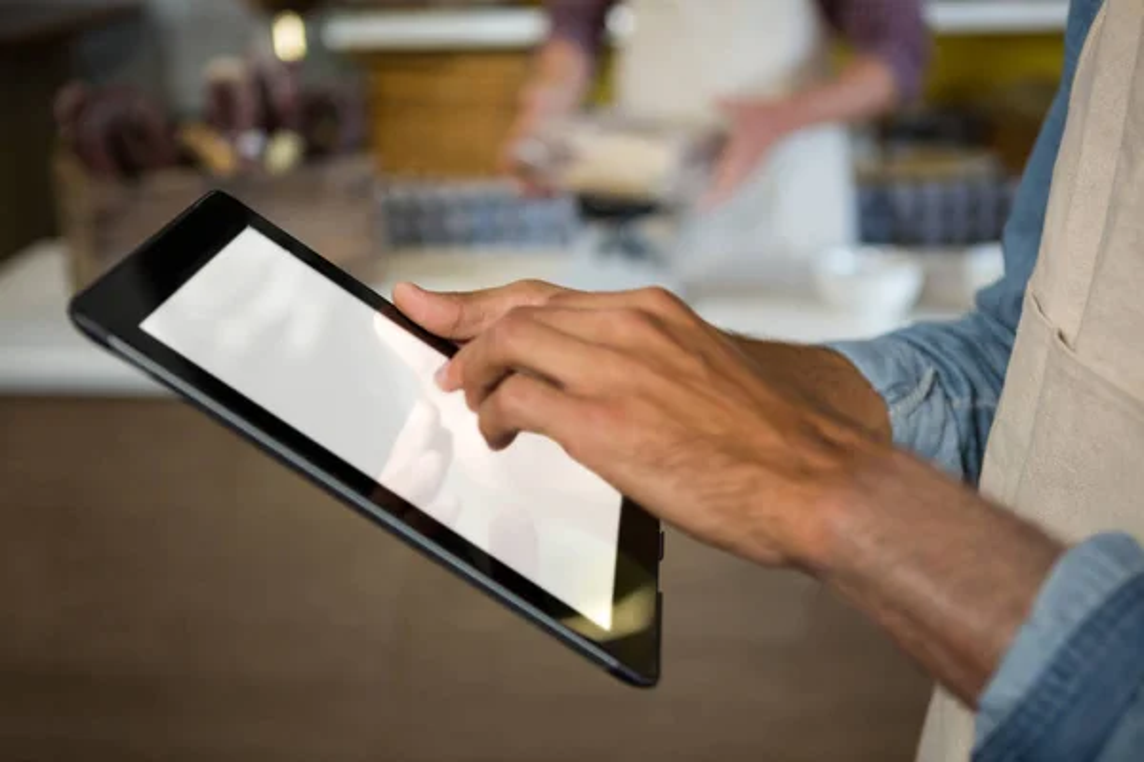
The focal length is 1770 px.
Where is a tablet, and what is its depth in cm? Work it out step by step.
Location: (378, 427)
Opposite edges: (138, 250), (658, 627)
Apparent size = sqrt((658 - 138)^2 + (627 - 250)^2) = 642 px
Physical size: about 22.0 cm
Depth = focal length * physical size / apparent size = 1770 * 22.0 / 642 = 60.7 cm
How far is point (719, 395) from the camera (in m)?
0.546
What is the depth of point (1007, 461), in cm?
66.0
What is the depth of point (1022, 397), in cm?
65.0
